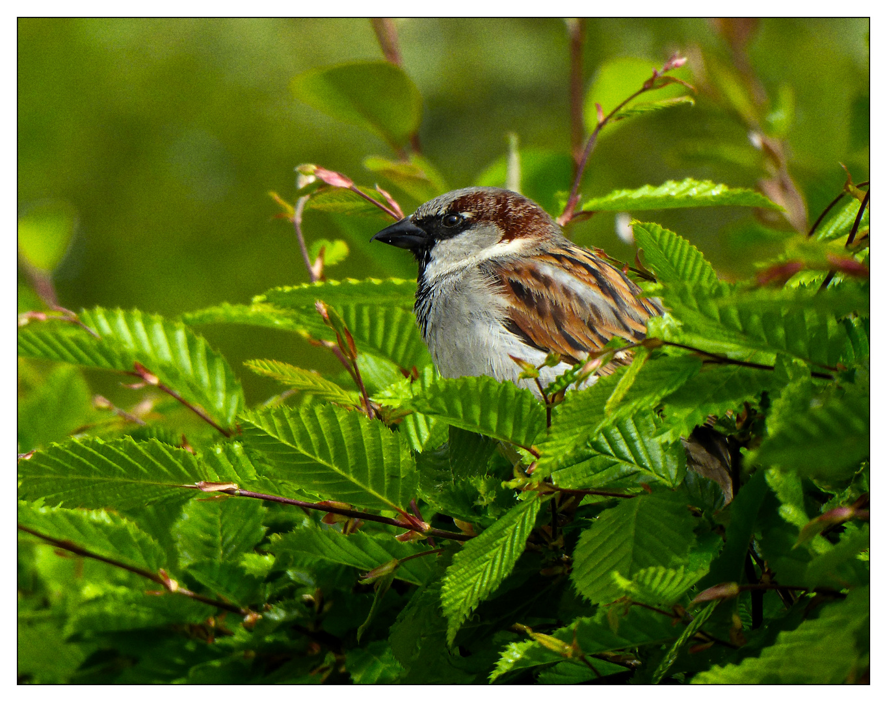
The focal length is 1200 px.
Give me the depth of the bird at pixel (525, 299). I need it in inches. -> 14.1 inches
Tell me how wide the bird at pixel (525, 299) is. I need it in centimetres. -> 5.3 centimetres
